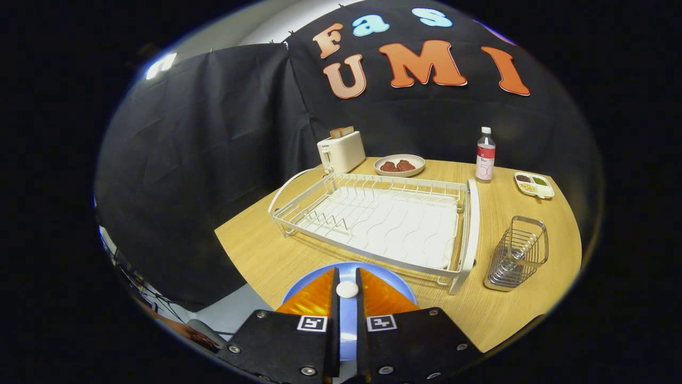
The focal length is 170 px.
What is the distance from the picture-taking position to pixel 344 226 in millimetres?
382

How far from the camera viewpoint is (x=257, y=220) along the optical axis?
0.53 meters

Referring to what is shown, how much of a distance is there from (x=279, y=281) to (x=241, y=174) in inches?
35.91

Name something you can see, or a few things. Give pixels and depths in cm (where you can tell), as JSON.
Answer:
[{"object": "dish rack", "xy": [375, 221], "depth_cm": 37.8}, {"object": "small white spoon", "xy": [347, 289]}, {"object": "wire basket", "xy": [518, 253]}]

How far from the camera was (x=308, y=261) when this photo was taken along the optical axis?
1.043 ft

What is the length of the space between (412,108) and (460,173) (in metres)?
0.39

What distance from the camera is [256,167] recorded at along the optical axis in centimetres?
99.3

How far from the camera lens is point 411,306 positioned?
0.08 m

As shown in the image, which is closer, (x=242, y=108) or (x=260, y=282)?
(x=260, y=282)

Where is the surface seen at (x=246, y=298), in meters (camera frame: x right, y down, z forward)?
(-0.816, 0.948, 1.029)

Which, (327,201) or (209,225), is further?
(209,225)

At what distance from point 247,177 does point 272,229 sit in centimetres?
70.9

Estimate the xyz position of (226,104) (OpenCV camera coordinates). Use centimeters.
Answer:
(-73.3, -65.8, 71.9)

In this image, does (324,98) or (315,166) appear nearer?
(324,98)

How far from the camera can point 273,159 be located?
1.04 m

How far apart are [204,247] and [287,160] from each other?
2.995 ft

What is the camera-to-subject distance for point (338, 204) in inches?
18.71

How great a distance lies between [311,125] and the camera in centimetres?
108.2
